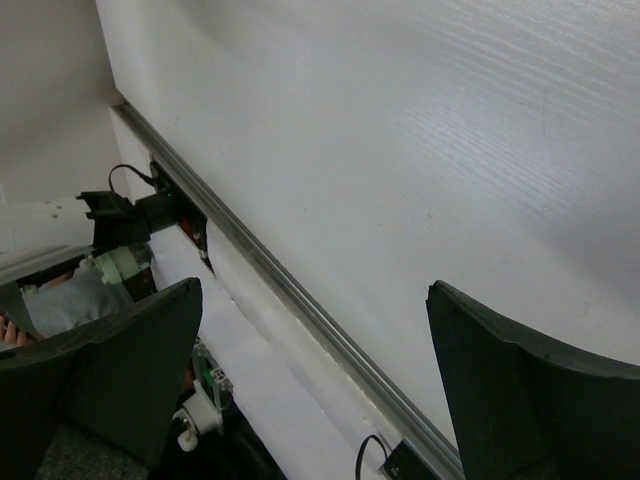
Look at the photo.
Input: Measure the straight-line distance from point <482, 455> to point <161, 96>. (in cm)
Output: 61 centimetres
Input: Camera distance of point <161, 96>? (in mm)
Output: 567 millimetres
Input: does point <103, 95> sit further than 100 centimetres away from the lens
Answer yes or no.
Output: No
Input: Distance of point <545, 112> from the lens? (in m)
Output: 0.19 metres
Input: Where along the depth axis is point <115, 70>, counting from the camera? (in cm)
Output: 69 centimetres
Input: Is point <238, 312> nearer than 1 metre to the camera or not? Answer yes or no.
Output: Yes
